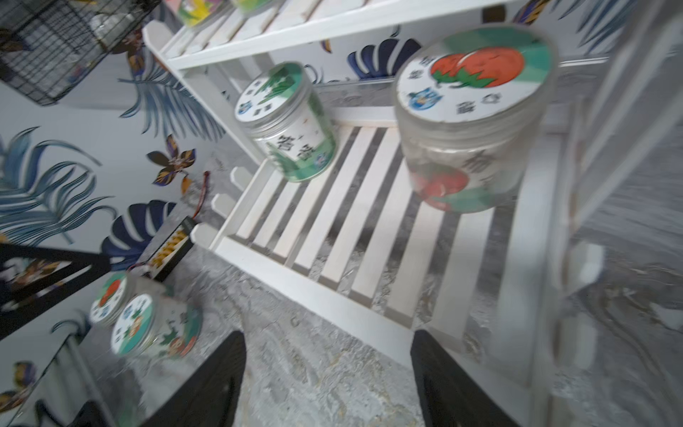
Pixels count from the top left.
The camera is separated from point (x=519, y=50) by 5 inches.
Of point (x=221, y=385) and point (x=128, y=402), the one with the larger depth is point (x=128, y=402).
From where the picture was taken, point (x=466, y=206) is about 7 inches away.
